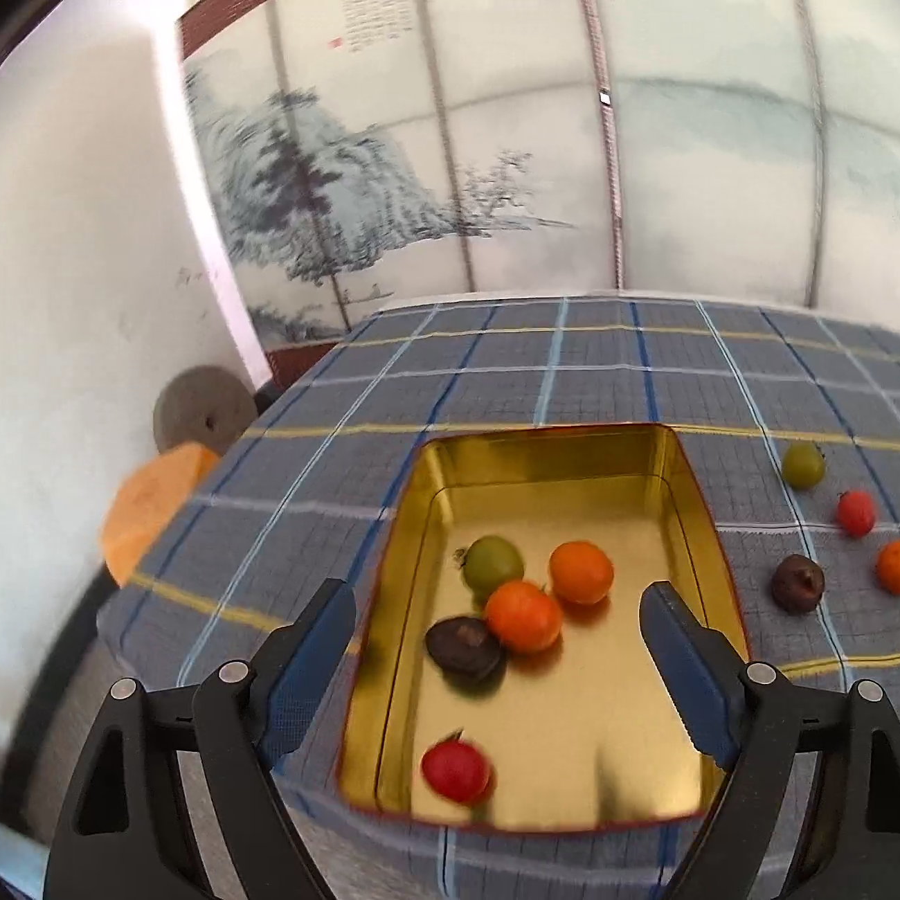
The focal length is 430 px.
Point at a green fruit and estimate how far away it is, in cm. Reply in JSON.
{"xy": [492, 563], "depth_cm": 23.1}
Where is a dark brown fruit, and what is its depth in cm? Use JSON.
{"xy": [464, 648], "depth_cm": 19.8}
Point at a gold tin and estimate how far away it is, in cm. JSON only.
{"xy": [691, 498], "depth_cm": 23.5}
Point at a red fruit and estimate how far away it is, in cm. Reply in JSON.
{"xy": [456, 770], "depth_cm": 15.1}
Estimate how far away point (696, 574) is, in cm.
23.0
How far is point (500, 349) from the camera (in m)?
0.51
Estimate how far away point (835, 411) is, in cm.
33.3
